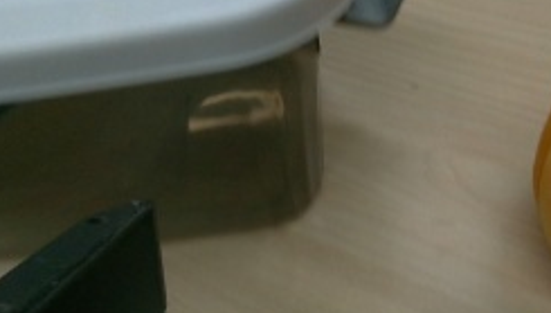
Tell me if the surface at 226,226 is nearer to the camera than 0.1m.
no

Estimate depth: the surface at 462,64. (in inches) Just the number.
10.9

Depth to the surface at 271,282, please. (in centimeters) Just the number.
21.7

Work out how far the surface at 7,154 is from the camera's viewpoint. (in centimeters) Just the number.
29.1

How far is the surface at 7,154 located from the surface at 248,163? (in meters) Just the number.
0.134

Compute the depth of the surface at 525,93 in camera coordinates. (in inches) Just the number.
10.1

